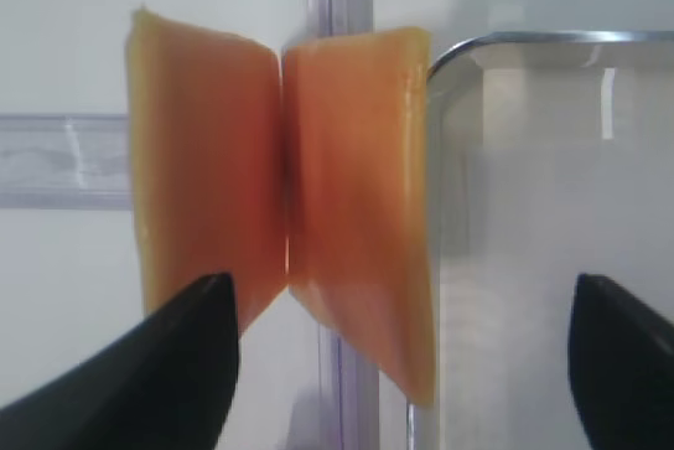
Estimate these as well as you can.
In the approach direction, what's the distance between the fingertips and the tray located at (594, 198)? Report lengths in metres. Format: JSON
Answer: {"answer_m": 0.086}
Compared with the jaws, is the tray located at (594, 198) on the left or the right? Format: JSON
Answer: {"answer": "right"}
